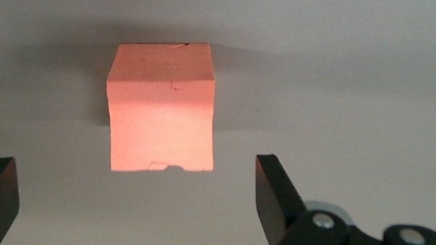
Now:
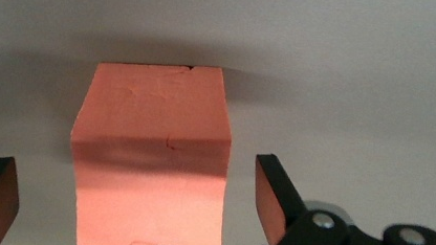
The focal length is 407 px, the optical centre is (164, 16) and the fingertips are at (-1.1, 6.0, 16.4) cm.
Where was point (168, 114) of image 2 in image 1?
[171, 70]
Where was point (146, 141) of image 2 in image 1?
[157, 86]
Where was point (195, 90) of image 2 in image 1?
[190, 56]
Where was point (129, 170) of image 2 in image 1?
[146, 107]
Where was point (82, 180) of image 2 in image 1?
[114, 116]
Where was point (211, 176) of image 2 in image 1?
[203, 109]
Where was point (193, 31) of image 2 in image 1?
[187, 18]
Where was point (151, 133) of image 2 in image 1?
[160, 81]
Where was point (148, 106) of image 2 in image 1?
[157, 66]
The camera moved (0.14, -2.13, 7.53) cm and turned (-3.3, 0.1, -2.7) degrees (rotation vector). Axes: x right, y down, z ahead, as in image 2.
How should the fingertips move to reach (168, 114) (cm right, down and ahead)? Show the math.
Match in image 1: (171, 70)
Lens distortion: small
With the camera's turn undone = (171, 70) rotated by (3.3, -0.1, 2.7) degrees = (168, 47)
Parallax in y = 47 - 114 = -67 px
Pixels from centre = 47 - 16 = 31 px
Depth = (focal length · move down - pixels from centre · move ahead) / parallax = (407 · (-2.13) - 31 · 7.53) / (-67) = (-866.91 - 233.43) / (-67) = -1100.34 / (-67) = 16.4 cm
Right of the camera = (x - centre x) · depth / focal length = (168 - 164) · 16.4 / 407 = 0.2 cm
Down from the camera = (y - centre y) · depth / focal length = (114 - 16) · 16.4 / 407 = 3.9 cm
Offset = (right, down, depth) - fingertips = (0.2, 3.9, 16.4) - (-1.1, 6.0, 16.4) = (1.3, -2.1, 0.0) cm
If I closed now, would that point be between the fingertips? no
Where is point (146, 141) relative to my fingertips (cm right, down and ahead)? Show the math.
Match in image 1: (157, 86)
Lens distortion: small
With the camera's turn undone = (157, 86) rotated by (3.3, -0.1, 2.7) degrees = (154, 62)
Parallax in y = 62 - 141 = -79 px
Pixels from centre = 62 - 16 = 46 px
Depth = (focal length · move down - pixels from centre · move ahead) / parallax = (407 · (-2.13) - 46 · 7.53) / (-79) = (-866.91 - 346.38) / (-79) = -1213.29 / (-79) = 15.4 cm
Right of the camera = (x - centre x) · depth / focal length = (146 - 164) · 15.4 / 407 = -0.7 cm
Down from the camera = (y - centre y) · depth / focal length = (141 - 16) · 15.4 / 407 = 4.7 cm
Offset = (right, down, depth) - fingertips = (-0.7, 4.7, 15.4) - (-1.1, 6.0, 16.4) = (0.4, -1.3, -1.0) cm
If I closed now, would that point be between the fingertips? maybe
